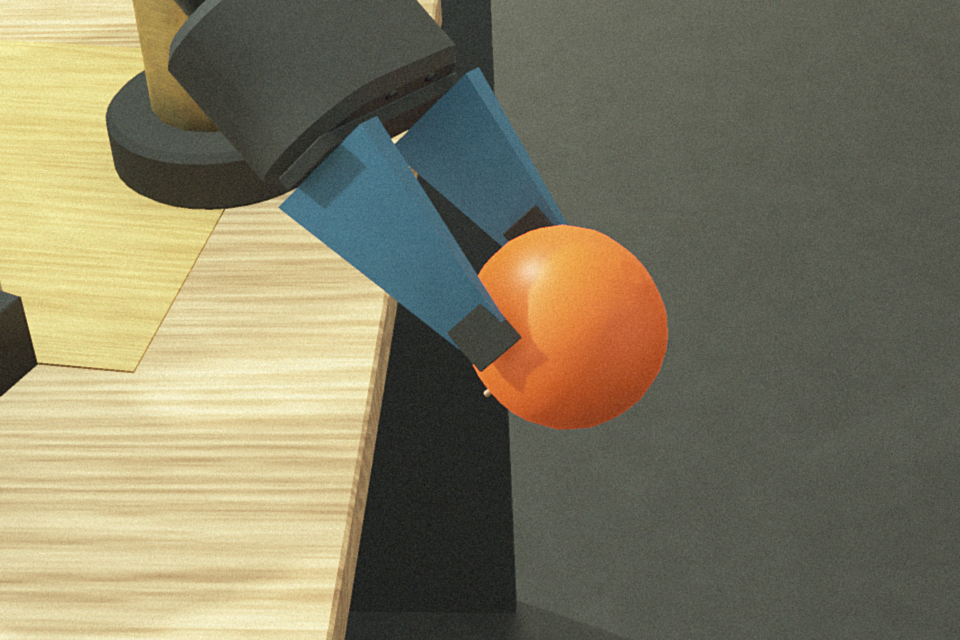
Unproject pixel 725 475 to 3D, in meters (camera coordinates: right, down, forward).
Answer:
(0.297, 0.188, 2.097)

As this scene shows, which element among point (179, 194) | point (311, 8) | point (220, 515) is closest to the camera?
point (311, 8)

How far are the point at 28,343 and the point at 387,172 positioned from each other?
29.0 cm

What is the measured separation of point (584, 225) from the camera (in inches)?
100.02

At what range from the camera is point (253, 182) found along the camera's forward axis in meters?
0.92

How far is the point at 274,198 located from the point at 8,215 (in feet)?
0.47

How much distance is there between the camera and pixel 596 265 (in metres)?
0.62

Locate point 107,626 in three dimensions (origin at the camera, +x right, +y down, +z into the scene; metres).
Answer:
(-0.149, 0.122, 0.691)

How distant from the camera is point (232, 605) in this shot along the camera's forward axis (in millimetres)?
697

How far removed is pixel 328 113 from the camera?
0.59m

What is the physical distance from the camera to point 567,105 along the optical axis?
282.1 centimetres

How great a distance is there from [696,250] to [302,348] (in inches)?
66.82

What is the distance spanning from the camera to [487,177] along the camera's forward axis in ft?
2.24

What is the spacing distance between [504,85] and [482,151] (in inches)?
87.64

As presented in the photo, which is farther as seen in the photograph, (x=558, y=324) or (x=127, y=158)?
(x=127, y=158)

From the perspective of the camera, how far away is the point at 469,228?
162.2cm

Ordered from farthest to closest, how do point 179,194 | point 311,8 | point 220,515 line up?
point 179,194, point 220,515, point 311,8

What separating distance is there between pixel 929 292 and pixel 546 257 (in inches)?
72.92

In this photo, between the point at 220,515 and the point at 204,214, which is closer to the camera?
the point at 220,515

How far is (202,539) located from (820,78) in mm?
2286

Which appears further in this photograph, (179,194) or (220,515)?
(179,194)

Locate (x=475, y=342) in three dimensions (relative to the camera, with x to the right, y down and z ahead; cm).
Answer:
(-0.2, 0.8, 61.1)

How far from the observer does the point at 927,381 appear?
7.290 ft
